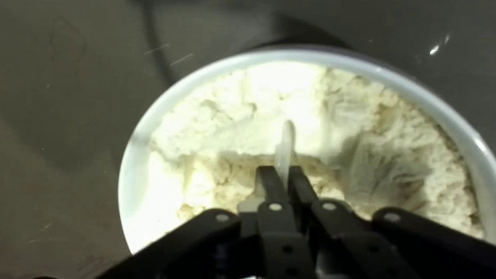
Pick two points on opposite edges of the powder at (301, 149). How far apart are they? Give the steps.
True span ≈ 12.5 cm
Endpoints: (150, 151), (455, 148)
Span in pixels = √((455 − 150)² + (151 − 148)²) = 305 px
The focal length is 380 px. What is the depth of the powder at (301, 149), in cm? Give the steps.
Depth = focal length × true span ÷ span in pixels = 380 × 12.5 ÷ 305 = 15.6 cm
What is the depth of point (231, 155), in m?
0.173
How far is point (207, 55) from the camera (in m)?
0.214
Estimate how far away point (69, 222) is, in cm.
30.5
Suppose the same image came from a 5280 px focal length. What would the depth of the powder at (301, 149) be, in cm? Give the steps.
Depth = focal length × true span ÷ span in pixels = 5280 × 12.5 ÷ 305 = 216.4 cm
